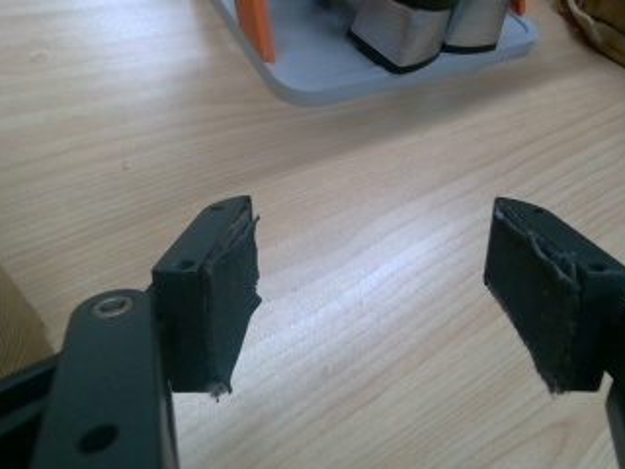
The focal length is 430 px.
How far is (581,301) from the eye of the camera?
7.1 cm

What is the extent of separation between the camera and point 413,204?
23.3 centimetres

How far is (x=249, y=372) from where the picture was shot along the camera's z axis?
174mm

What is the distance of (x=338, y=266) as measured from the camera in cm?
20.5

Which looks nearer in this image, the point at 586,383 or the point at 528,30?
the point at 586,383

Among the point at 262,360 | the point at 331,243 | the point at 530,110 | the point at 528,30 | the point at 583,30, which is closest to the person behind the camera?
the point at 262,360

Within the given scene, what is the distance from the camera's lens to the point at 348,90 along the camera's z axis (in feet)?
0.868

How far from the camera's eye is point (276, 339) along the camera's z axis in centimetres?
18.2

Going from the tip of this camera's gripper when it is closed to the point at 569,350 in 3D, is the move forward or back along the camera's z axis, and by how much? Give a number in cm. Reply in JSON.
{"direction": "back", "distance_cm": 3.3}

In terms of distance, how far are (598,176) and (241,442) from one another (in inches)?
10.77

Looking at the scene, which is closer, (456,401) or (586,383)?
(586,383)

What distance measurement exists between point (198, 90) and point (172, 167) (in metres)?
0.058

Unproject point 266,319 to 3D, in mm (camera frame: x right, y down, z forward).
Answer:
(-19, 37, 186)

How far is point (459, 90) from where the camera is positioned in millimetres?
293

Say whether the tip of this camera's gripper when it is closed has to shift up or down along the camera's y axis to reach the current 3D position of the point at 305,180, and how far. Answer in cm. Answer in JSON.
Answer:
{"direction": "up", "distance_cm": 2.4}

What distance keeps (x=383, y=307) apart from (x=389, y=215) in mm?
53

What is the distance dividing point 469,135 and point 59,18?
0.855 ft

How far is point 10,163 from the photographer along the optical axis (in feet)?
0.678

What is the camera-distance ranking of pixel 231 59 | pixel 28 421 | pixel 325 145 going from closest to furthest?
pixel 28 421 < pixel 325 145 < pixel 231 59

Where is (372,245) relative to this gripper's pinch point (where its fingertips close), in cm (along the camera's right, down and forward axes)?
(1.7, 1.0, 10.7)

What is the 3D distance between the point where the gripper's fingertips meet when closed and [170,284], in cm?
5.0

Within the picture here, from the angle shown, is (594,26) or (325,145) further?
(594,26)

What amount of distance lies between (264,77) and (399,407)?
200 millimetres

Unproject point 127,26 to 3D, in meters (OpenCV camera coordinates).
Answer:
(-0.113, -0.128, 0.269)

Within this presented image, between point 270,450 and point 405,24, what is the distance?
23.5 centimetres

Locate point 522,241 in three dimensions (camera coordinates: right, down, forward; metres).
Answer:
(0.045, 0.001, 0.088)

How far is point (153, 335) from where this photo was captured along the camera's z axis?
69 mm
